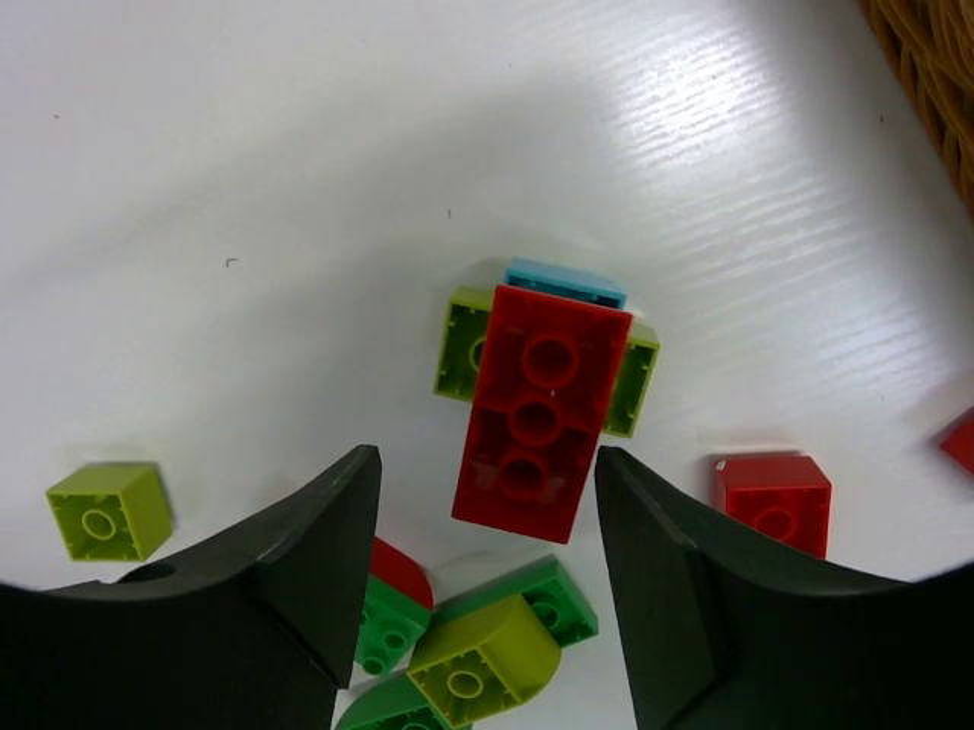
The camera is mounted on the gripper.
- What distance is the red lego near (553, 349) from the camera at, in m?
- around 0.142m
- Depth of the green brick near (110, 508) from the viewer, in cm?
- around 22.5cm
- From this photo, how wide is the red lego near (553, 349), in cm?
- around 3.1cm
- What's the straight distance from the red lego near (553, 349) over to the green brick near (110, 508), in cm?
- around 18.9cm
